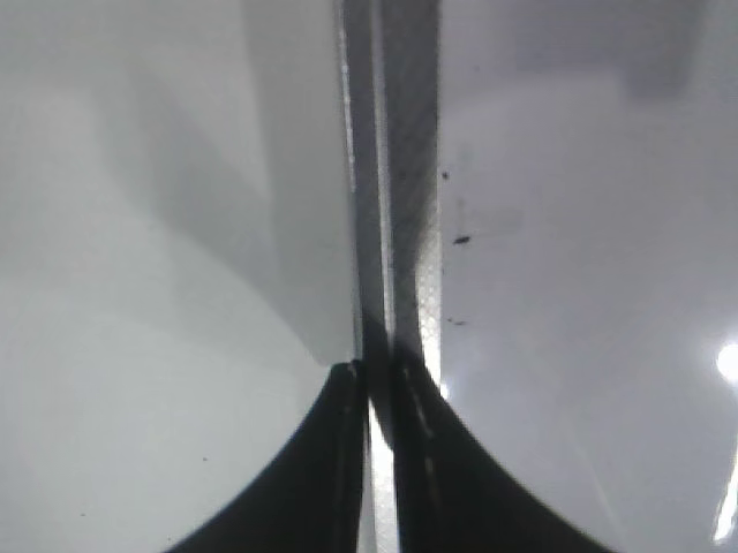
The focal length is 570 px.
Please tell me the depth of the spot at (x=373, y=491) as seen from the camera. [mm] About 137 mm
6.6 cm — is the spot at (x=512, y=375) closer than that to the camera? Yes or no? No
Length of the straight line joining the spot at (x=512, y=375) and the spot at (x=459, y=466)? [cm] About 5.8 cm
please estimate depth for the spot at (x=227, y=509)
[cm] About 7.0 cm
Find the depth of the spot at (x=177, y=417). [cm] About 14.4 cm
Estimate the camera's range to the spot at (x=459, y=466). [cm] About 8.0 cm
